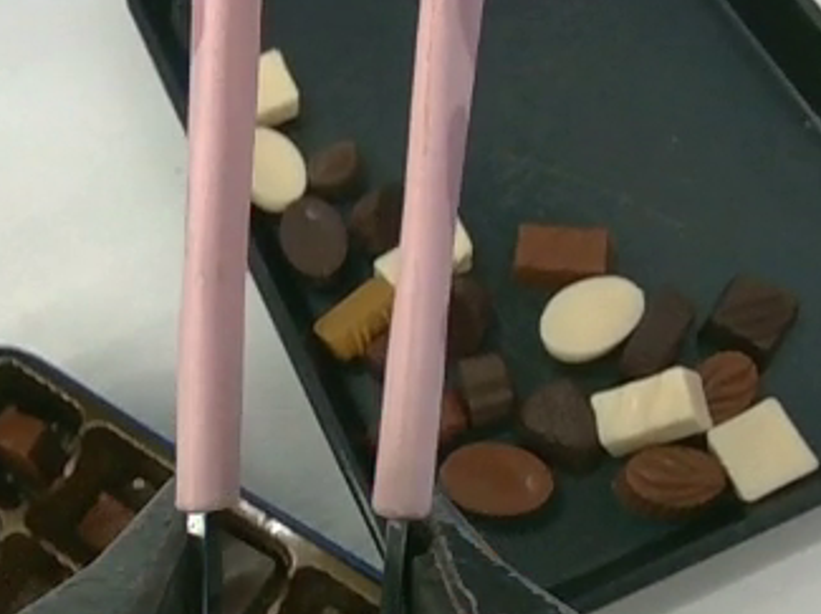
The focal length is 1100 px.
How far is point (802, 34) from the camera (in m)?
0.420
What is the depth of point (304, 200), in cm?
42.3
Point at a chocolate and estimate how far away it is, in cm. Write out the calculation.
Position in the image: (564, 253)
Edges: (516, 255), (610, 255)
Size in the image = 610 - 516 = 94 px
Real size ≈ 3.4 cm
Distance from the camera = focal length * real size / size in the image = 1100 * 3.4 / 94 = 39.8 cm
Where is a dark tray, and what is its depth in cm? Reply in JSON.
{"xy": [690, 122], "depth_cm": 43.2}
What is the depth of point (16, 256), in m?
0.452
